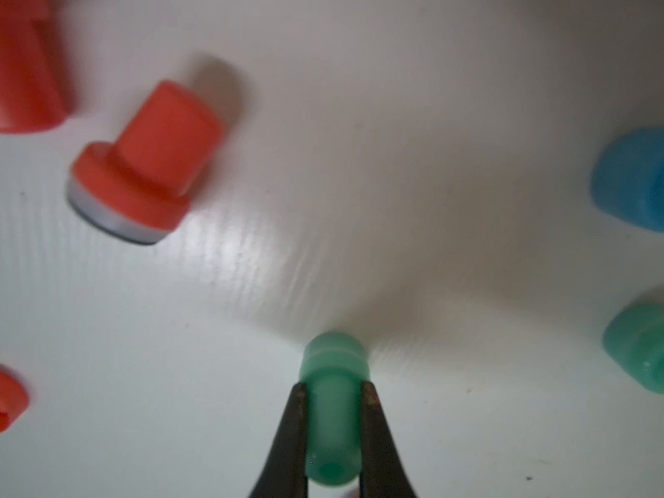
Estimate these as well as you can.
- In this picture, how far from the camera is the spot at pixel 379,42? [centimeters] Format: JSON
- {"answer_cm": 7.3}
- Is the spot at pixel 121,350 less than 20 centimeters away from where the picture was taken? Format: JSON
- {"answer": true}
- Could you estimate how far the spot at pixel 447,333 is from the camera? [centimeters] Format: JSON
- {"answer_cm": 11.0}
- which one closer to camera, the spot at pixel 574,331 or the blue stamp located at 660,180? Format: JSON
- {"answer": "blue stamp located at 660,180"}
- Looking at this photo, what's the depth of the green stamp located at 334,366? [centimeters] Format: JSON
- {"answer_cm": 9.3}
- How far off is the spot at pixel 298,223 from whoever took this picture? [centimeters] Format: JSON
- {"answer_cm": 9.1}
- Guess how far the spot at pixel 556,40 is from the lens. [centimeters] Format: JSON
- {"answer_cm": 7.4}
